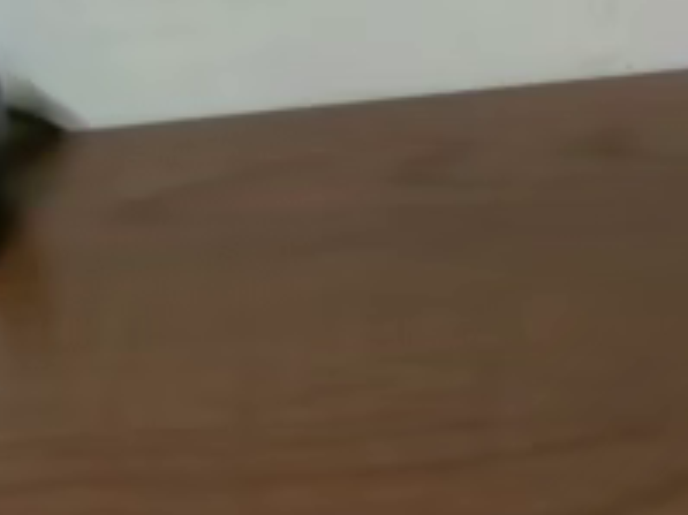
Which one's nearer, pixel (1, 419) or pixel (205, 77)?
Pixel (1, 419).
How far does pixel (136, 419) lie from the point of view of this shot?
40.0 cm.
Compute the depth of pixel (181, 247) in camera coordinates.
50.4 cm.
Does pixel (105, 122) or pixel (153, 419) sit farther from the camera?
Pixel (105, 122).
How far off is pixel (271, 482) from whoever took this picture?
36.4 cm.
